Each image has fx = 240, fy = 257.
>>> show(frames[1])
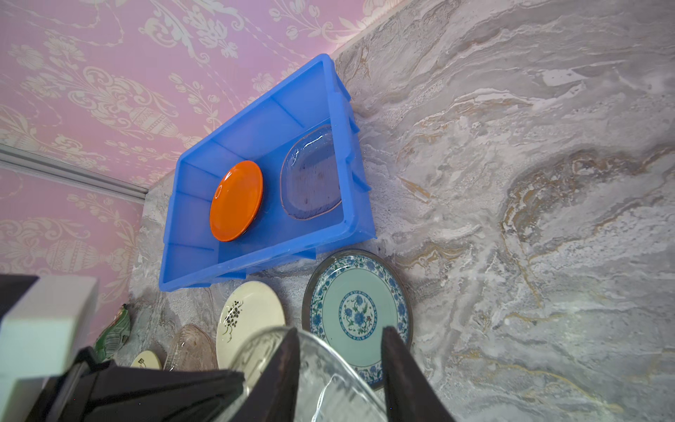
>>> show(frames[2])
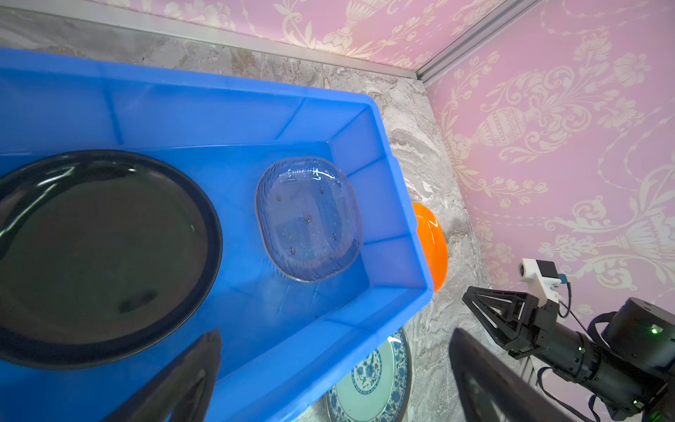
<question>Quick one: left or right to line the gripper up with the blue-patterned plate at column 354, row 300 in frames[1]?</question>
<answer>Right</answer>
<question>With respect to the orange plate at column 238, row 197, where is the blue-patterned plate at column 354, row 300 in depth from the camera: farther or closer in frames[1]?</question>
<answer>Closer</answer>
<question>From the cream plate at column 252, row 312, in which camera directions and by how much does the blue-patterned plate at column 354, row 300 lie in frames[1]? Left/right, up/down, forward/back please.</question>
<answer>Right: 16.5 centimeters / up: 4.9 centimeters / back: 8.3 centimeters</answer>
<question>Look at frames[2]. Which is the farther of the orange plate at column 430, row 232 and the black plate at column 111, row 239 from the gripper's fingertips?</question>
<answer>The orange plate</answer>
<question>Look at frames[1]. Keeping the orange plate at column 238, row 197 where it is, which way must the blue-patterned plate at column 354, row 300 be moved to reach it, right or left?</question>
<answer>Left</answer>
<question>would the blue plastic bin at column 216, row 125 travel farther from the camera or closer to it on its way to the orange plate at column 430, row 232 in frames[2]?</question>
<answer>Farther</answer>
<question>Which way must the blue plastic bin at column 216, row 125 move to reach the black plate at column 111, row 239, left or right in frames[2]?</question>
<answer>Left</answer>
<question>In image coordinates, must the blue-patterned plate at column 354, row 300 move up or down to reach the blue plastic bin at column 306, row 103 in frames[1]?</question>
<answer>Up</answer>
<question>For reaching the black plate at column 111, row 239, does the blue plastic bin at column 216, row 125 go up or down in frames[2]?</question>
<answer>Down</answer>
